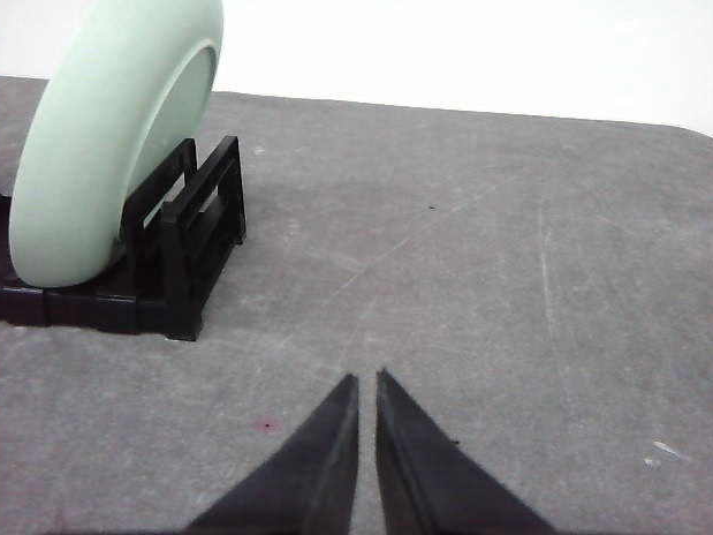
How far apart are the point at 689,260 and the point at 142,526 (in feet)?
1.323

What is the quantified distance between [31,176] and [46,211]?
16 millimetres

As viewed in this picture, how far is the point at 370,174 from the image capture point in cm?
49.6

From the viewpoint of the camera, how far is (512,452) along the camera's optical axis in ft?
0.800

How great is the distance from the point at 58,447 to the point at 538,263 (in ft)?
1.030

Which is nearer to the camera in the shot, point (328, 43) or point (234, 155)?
point (234, 155)

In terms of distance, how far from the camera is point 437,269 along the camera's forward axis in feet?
1.205

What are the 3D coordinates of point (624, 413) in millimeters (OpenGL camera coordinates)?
(138, -75, -267)

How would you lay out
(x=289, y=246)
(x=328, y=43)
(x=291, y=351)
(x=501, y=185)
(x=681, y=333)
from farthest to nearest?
1. (x=328, y=43)
2. (x=501, y=185)
3. (x=289, y=246)
4. (x=681, y=333)
5. (x=291, y=351)

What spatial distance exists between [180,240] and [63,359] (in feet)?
0.299

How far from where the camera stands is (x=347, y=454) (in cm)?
9.2

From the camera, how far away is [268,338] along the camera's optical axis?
30.0 centimetres

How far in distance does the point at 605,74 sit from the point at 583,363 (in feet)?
1.609

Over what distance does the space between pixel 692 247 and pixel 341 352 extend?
0.308m

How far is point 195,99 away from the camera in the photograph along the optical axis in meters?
0.324

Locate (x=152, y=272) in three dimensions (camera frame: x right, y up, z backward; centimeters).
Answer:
(-11.5, -0.3, -29.7)

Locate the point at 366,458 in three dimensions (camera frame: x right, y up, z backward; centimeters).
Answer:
(0.5, -8.6, -23.7)

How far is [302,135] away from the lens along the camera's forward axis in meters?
0.566

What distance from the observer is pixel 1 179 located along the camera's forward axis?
0.443m

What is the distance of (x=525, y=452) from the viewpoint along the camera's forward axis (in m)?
0.244

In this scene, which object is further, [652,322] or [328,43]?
[328,43]

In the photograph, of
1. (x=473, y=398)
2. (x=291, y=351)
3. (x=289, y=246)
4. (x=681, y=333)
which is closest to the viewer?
(x=473, y=398)
